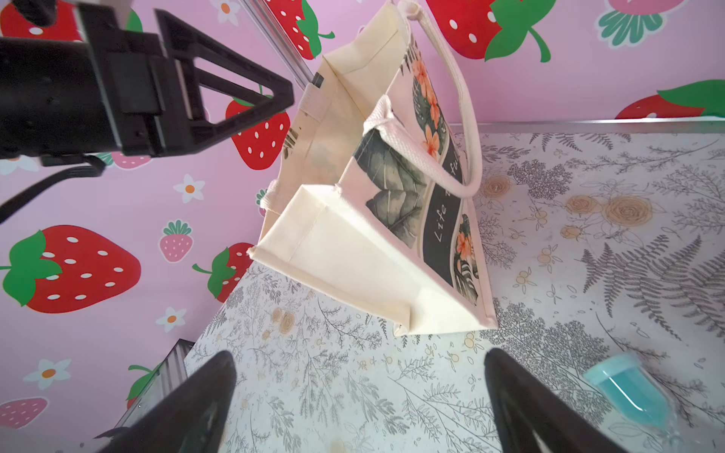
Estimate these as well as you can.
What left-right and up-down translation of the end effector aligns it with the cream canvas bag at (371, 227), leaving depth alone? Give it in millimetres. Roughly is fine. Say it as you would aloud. Eight millimetres right, five millimetres up.
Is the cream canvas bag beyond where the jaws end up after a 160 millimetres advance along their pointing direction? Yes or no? No.
